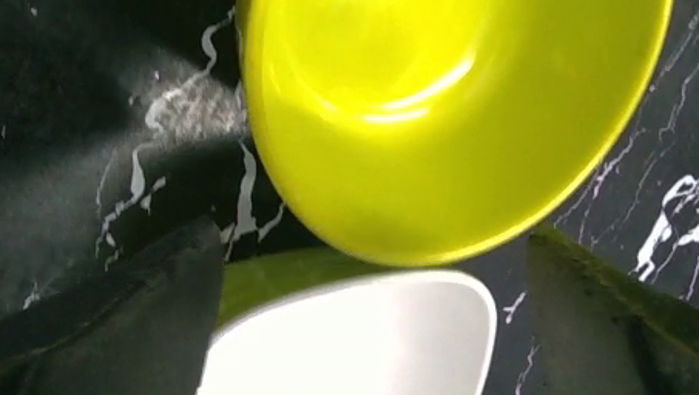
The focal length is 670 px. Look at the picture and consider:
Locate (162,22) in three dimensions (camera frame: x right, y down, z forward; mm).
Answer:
(-45, -42, 161)

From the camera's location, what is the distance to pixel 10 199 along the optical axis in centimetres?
16.6

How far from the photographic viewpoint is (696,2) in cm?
24.5

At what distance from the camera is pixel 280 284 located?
0.17 metres

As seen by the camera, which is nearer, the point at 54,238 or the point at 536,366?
the point at 54,238

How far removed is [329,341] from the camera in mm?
172

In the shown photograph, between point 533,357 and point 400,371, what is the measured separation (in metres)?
0.14

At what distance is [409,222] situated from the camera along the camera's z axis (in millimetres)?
172

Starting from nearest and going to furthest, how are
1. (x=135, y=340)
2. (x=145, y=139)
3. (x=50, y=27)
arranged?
(x=135, y=340), (x=50, y=27), (x=145, y=139)

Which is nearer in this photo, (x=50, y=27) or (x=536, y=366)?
(x=50, y=27)

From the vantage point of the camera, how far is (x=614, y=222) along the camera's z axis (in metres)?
0.29

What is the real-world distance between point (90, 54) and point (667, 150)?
23.6cm

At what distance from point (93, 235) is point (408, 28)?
102 millimetres

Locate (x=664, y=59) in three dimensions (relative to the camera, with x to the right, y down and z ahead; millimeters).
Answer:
(124, -54, 252)

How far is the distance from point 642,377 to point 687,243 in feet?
0.94

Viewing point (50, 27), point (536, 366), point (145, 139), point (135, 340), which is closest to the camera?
point (135, 340)

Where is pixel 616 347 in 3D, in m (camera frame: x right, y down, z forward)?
(0.035, 0.020, 0.087)

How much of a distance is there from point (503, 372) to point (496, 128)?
0.15 meters

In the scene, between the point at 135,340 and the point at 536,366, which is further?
the point at 536,366

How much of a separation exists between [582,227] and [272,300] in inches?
6.64

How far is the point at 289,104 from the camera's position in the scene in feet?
0.55

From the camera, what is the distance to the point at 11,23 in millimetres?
147

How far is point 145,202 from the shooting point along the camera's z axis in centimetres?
18.3
